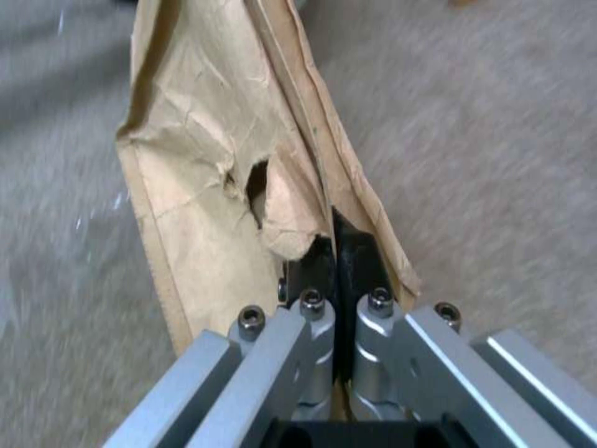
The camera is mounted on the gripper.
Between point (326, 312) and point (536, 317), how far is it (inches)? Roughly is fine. About 7 inches, straight-line.
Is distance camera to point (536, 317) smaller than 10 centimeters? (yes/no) no
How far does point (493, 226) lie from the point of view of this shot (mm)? Maybe 231 millimeters.
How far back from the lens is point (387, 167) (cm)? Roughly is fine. It's about 27 centimeters away.
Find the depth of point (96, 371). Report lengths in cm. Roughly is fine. About 19 centimeters from the camera.
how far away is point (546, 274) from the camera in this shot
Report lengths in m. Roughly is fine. It's about 0.21 meters away.
